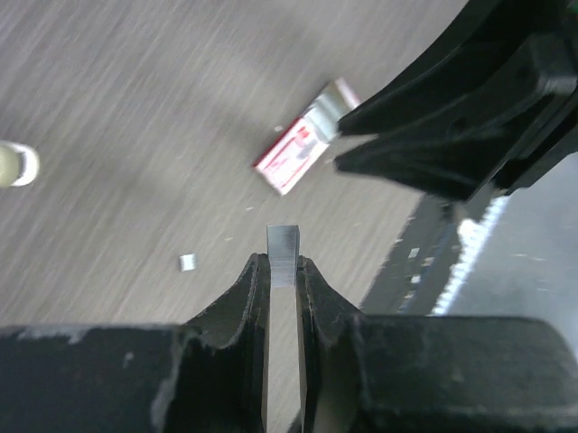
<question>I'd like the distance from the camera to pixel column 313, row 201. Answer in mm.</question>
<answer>I'd say 362 mm.</answer>
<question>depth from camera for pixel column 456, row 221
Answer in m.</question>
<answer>Looks like 0.444 m.</answer>
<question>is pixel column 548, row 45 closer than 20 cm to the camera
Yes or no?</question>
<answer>Yes.</answer>
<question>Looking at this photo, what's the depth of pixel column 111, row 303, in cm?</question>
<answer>Somewhere near 29.9 cm.</answer>
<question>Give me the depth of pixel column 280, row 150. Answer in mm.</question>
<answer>327 mm from the camera.</answer>
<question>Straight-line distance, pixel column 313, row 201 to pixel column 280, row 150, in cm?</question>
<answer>They're about 6.6 cm apart.</answer>
